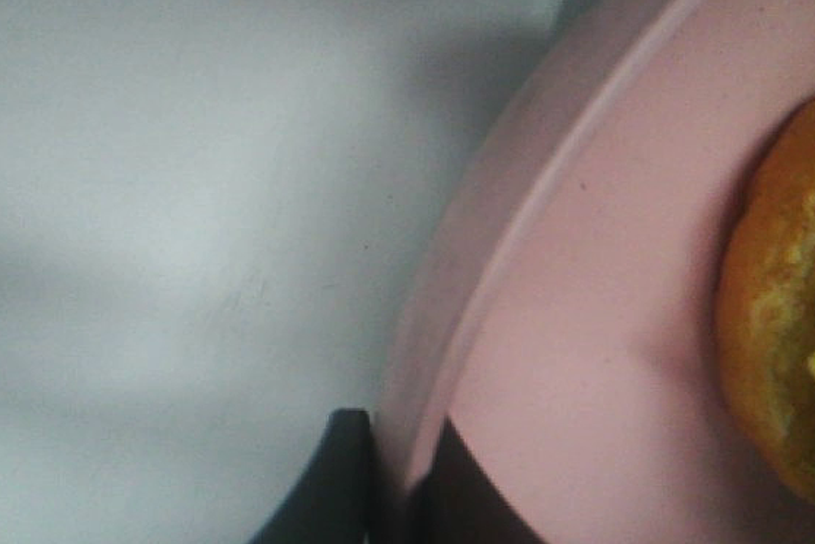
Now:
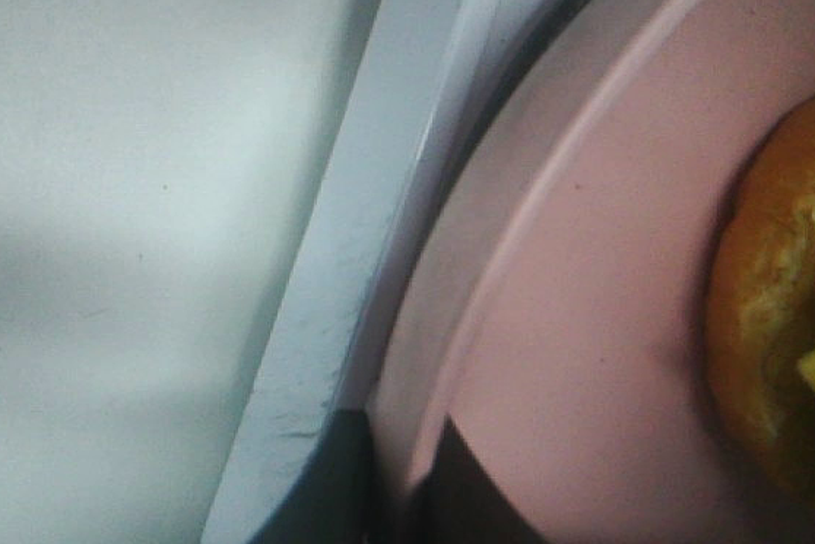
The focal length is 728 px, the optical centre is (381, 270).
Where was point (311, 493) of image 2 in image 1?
on the gripper
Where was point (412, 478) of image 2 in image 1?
on the gripper
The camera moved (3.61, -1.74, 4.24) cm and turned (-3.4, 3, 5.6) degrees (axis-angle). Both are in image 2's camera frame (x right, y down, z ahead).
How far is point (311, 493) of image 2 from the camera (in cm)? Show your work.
Same point in image 1: it moves with the camera, so can't triangulate
Depth: about 8.9 cm
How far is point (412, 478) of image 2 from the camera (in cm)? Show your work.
Same point in image 1: it moves with the camera, so can't triangulate
Depth: about 9.4 cm
